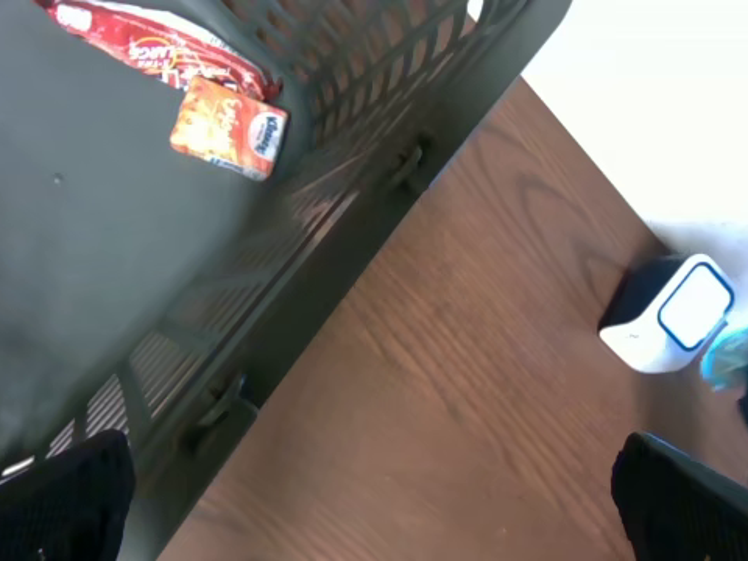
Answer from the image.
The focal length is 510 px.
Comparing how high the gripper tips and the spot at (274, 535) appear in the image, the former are higher.
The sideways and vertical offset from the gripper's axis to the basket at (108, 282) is 185 mm left and 85 mm down.
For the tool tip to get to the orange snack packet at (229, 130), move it 102 mm left, 9 mm up and 305 mm forward.
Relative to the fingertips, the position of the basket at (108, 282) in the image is higher.
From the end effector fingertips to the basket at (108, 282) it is 320 mm.
